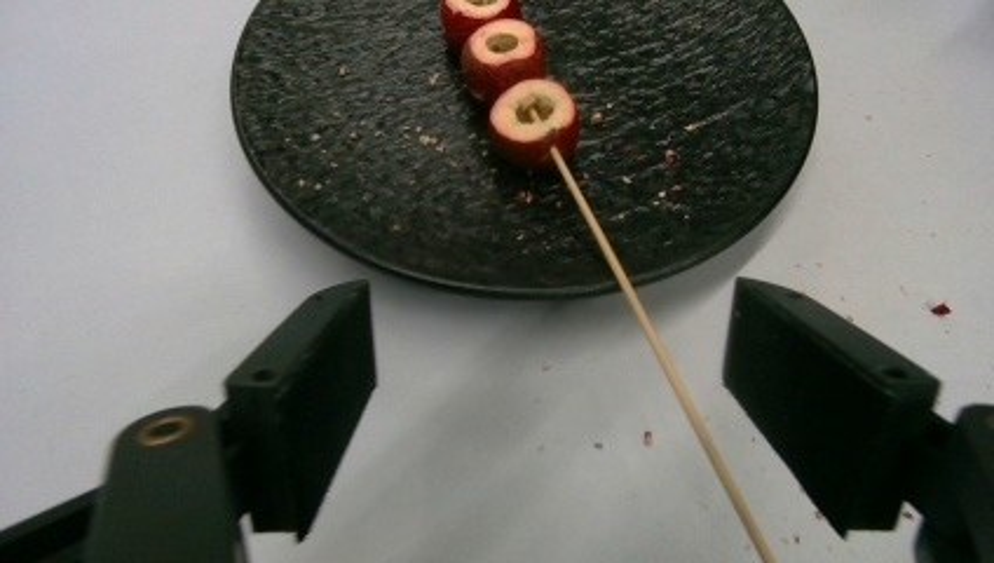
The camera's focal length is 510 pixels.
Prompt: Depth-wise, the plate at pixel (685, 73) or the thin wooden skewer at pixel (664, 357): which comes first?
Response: the thin wooden skewer

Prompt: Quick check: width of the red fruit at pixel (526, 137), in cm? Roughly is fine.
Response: 3 cm

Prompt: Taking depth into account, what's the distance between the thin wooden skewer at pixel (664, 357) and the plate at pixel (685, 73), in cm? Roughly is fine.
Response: 11 cm

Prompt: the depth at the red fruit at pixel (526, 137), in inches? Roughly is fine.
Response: 6 in

